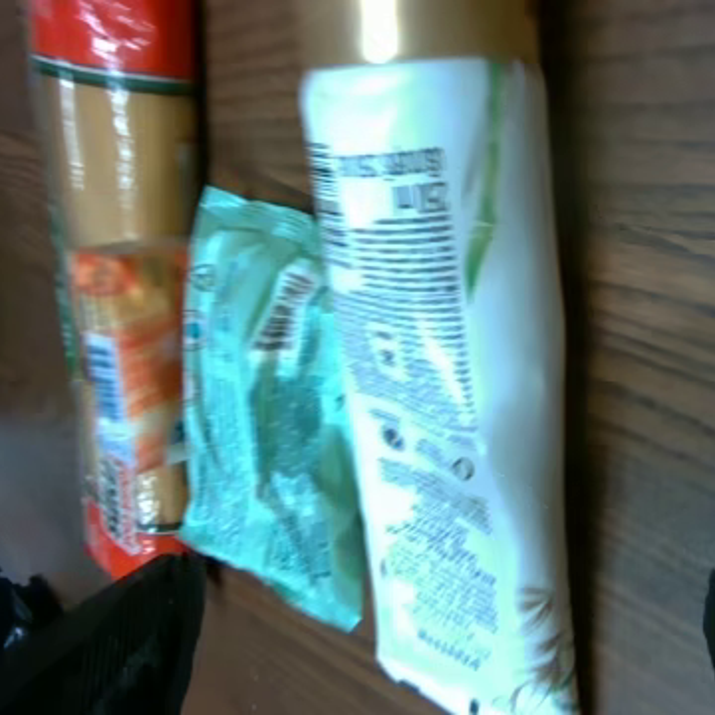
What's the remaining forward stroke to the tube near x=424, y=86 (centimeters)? 5.4
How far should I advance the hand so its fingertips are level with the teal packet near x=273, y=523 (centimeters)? 8.9
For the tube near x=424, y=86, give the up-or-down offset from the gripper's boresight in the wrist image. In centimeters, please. 6.7 up
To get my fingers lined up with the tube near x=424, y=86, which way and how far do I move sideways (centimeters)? 0.6 to the left
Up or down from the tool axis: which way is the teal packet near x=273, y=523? down
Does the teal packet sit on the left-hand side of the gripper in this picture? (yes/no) Yes
